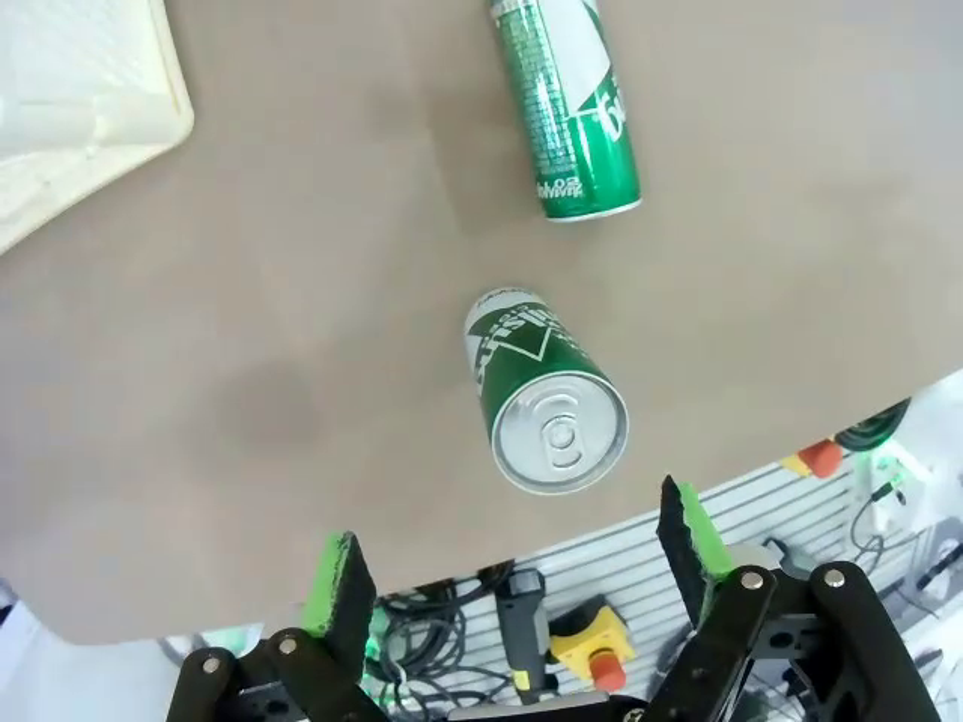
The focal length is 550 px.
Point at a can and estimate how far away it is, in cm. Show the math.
Pixel: (557, 414)
Opposite edges: (480, 404), (603, 373)
Size in pixels = sqrt((603 - 480)**2 + (404 - 373)**2) = 127 px
Real size ~ 4.8 cm
Depth = focal length * real size / size in pixels = 550 * 4.8 / 127 = 20.8 cm
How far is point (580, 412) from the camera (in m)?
0.191
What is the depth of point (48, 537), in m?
0.335
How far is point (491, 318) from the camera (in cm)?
26.3
